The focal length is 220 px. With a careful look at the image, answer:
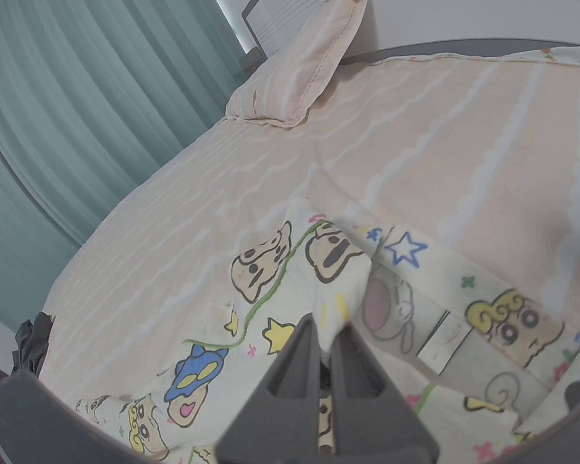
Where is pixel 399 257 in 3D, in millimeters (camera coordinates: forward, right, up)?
(122, 65, -17)

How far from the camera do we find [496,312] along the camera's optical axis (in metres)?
0.075

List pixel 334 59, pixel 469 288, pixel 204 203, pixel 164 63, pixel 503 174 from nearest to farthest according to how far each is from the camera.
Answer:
1. pixel 469 288
2. pixel 503 174
3. pixel 204 203
4. pixel 334 59
5. pixel 164 63

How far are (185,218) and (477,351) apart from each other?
1.293ft

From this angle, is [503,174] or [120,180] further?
[120,180]

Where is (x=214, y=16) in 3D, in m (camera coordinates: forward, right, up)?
(0.997, -0.564, 1.388)

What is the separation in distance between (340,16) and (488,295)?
24.48 inches

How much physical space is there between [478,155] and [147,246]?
1.636ft

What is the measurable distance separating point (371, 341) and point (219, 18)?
5.917ft

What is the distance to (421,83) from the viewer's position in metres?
0.269

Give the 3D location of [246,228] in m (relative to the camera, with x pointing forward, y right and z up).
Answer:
(0.237, -0.047, 0.003)

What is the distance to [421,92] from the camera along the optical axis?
0.818ft

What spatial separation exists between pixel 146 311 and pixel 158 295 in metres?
0.027

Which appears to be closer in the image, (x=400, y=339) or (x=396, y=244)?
(x=400, y=339)

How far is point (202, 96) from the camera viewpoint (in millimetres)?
1265

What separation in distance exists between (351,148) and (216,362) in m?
0.244

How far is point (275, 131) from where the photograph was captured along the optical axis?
0.419m

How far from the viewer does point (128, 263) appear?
38.2 cm

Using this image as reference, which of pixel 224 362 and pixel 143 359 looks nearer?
pixel 224 362

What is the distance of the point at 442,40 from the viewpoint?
289 millimetres

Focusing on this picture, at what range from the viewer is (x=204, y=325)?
0.529ft

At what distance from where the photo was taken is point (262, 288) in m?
0.117

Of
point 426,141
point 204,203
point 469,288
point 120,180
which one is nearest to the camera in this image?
point 469,288
